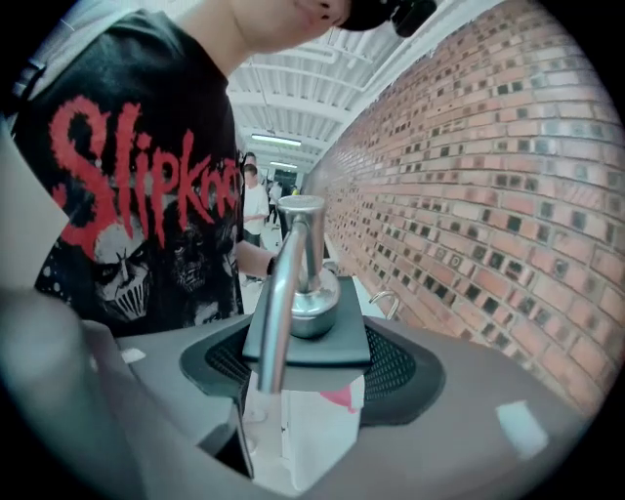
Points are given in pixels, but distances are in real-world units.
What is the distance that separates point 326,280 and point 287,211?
0.168 feet

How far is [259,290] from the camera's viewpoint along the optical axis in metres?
1.810

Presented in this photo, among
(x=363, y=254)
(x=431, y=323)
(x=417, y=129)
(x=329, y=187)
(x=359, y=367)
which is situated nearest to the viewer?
(x=359, y=367)

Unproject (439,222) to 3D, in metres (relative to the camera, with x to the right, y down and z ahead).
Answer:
(0.527, -0.094, 0.487)

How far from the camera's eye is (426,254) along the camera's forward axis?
1.772ft

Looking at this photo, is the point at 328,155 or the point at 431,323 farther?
the point at 328,155

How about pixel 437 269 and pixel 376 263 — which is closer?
pixel 437 269

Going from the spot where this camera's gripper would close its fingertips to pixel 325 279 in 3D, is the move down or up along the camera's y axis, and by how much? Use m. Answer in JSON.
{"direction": "up", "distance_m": 0.031}

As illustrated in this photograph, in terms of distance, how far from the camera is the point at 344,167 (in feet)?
5.943

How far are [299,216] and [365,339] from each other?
0.284 feet

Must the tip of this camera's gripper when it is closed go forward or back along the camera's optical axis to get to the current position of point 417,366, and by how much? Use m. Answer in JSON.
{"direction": "back", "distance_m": 0.058}

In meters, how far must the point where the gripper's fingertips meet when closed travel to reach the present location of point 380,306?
0.836

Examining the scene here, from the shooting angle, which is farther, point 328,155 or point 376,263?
point 328,155

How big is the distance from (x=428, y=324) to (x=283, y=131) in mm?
4640

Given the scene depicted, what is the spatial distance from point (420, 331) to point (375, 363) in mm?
38

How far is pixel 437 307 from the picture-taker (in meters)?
0.434

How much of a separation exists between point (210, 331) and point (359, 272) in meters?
1.100

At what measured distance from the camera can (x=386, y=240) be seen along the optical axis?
0.830 m

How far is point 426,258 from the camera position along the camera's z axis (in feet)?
1.757

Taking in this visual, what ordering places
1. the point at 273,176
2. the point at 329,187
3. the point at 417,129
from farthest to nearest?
the point at 273,176 → the point at 329,187 → the point at 417,129

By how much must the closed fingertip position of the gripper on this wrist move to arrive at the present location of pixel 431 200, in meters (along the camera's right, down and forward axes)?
(0.543, -0.252, 0.430)

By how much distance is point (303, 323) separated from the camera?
0.261 ft

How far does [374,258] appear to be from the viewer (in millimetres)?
923

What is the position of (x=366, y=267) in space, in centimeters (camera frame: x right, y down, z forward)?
(39.5, 15.4, 99.8)

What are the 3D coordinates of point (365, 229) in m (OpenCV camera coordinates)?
(0.424, -0.118, 1.094)

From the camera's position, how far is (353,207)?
54.53 inches

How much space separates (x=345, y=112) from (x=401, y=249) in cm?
263.9
